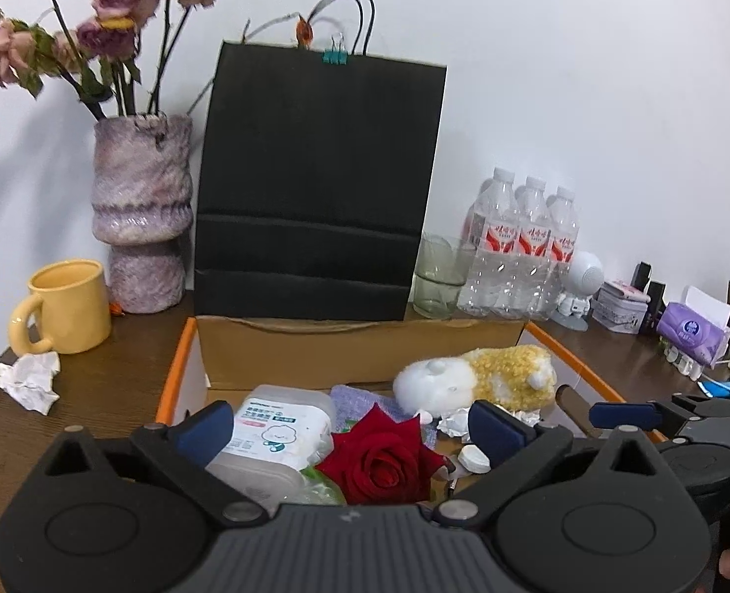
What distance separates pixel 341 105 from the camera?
1.173ft

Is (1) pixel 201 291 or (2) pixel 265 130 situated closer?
(2) pixel 265 130

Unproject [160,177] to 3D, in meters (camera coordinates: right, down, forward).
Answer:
(-0.222, -0.133, 0.345)

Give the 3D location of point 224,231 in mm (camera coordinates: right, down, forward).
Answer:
(-153, -72, 380)

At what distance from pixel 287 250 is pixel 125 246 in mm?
198

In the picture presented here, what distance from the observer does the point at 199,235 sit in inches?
14.77

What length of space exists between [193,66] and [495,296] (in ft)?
1.834

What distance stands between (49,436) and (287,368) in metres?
0.221

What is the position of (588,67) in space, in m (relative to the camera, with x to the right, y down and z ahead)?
(0.397, -0.407, 0.468)

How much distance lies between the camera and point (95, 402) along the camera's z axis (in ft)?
0.812

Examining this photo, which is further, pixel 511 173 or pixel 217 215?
pixel 511 173

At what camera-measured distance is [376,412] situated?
0.589 feet

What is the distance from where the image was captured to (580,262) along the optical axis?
0.547 m

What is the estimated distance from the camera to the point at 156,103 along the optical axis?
0.306 meters

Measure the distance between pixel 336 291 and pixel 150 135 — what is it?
0.279 metres

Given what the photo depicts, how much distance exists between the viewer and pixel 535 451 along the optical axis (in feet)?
0.256

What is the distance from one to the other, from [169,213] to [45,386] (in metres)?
0.233

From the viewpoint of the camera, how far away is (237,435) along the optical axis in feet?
0.655

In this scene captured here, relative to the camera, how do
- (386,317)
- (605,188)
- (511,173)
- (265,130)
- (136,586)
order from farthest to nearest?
(605,188) > (511,173) > (386,317) > (265,130) > (136,586)

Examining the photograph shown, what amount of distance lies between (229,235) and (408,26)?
38.0 cm

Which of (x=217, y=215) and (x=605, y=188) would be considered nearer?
(x=217, y=215)

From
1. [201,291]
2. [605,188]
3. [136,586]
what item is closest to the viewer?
[136,586]

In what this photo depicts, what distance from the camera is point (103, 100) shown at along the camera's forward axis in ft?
0.938
